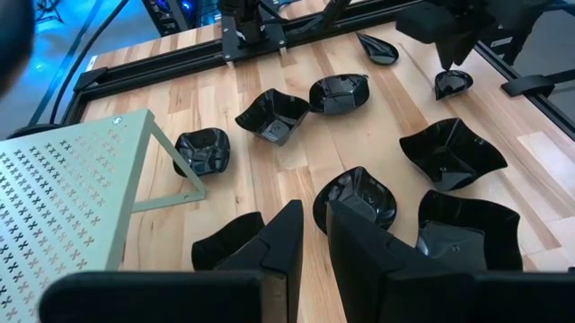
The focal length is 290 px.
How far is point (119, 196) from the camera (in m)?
0.222
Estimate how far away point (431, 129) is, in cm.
36.6
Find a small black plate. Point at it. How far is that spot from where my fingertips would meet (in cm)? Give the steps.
Where the fingertips would meet: pixel (316, 215), depth ≈ 11.0 cm
Small black plate: pixel (340, 91), depth ≈ 44.9 cm
Forward = object depth - fingertip depth = 44.9 - 11.0 = 33.9 cm
Right of the fingertips ≈ 6.8 cm
Down from the fingertips ≈ -13.2 cm
Total distance = √(forward² + right² + down²) = √(33.9² + 6.8² + (-13.2)²) = 37.0 cm
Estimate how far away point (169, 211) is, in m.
0.394
